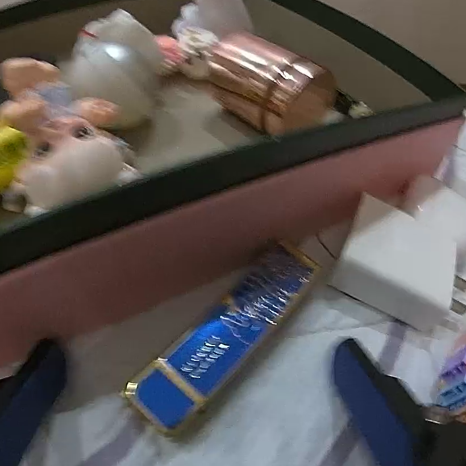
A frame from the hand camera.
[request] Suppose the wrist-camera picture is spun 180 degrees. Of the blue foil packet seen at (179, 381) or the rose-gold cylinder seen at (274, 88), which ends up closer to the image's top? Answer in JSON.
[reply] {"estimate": "the blue foil packet"}
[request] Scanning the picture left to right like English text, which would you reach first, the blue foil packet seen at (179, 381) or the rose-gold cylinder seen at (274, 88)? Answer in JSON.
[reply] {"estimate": "the blue foil packet"}
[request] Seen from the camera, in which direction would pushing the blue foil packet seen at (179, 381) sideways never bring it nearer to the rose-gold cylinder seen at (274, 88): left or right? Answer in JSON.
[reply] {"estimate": "left"}
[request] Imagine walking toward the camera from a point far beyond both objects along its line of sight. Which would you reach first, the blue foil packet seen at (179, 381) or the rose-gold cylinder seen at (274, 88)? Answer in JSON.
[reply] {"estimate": "the rose-gold cylinder"}
